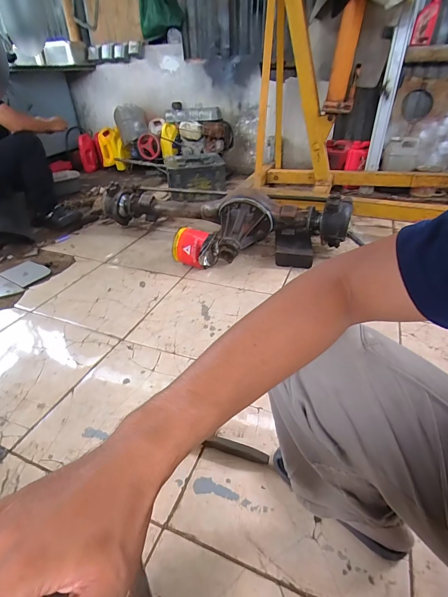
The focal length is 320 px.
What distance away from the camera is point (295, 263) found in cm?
138.3

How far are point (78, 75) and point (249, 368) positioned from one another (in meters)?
2.821

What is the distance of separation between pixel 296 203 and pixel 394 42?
0.844 metres

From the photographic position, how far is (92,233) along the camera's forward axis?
1.724 m

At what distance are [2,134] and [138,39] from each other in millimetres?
1238

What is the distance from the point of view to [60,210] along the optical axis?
5.634ft

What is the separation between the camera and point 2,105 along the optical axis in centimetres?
138.6

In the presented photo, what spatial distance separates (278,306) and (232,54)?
226.8cm

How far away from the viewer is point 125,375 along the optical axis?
89.6 centimetres

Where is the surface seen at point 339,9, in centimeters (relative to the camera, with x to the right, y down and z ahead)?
(49.8, -124.3, 138.9)

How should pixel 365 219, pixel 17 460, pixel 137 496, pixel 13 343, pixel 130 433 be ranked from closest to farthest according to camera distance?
1. pixel 137 496
2. pixel 130 433
3. pixel 17 460
4. pixel 13 343
5. pixel 365 219

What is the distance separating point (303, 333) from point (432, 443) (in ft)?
0.592

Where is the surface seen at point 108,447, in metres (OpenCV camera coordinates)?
(-0.080, 0.103, 0.224)

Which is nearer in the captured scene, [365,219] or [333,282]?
[333,282]

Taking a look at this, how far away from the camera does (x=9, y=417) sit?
79.9 centimetres

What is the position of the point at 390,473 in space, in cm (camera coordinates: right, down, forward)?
(17.5, 18.4, 33.9)

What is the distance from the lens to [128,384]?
2.827 ft

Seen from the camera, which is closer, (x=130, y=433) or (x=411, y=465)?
(x=130, y=433)

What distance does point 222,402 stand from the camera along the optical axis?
9.64 inches

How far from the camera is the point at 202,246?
1.340 metres

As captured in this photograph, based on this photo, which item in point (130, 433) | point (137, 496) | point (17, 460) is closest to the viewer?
point (137, 496)

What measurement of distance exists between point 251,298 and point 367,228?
3.038 feet

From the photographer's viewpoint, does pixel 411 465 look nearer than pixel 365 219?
Yes
